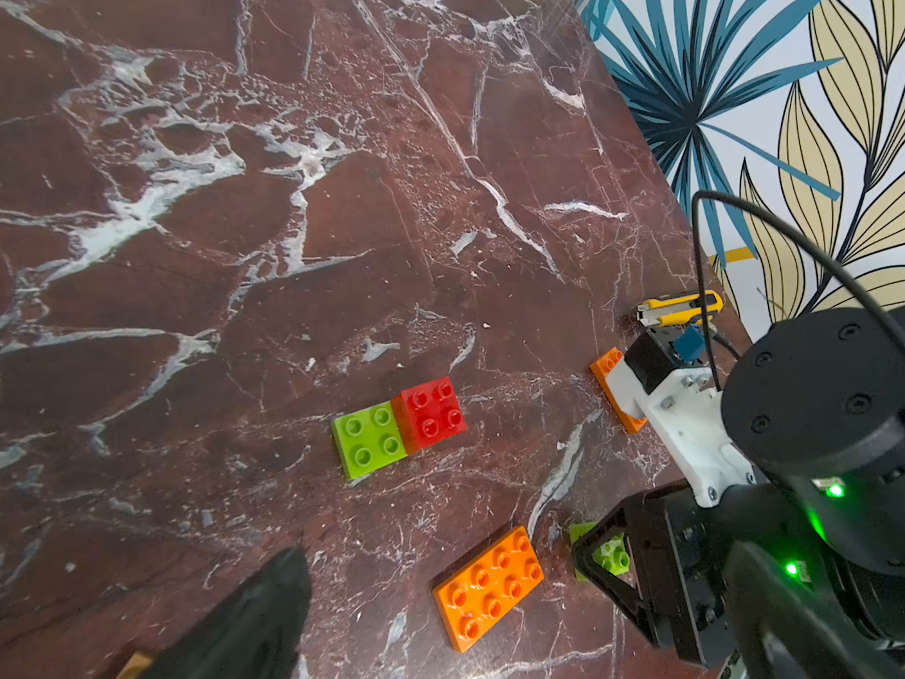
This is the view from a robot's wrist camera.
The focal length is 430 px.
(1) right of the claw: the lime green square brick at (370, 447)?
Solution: no
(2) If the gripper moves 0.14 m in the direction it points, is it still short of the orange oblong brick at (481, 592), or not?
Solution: no
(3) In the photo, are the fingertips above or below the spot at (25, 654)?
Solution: above
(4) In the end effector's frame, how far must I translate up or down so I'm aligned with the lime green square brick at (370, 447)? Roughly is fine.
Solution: down 3 in
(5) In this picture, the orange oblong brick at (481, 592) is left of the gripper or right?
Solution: left
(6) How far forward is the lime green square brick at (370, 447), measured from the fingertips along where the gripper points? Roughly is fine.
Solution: 5 in
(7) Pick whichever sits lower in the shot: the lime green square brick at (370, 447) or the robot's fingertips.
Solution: the robot's fingertips
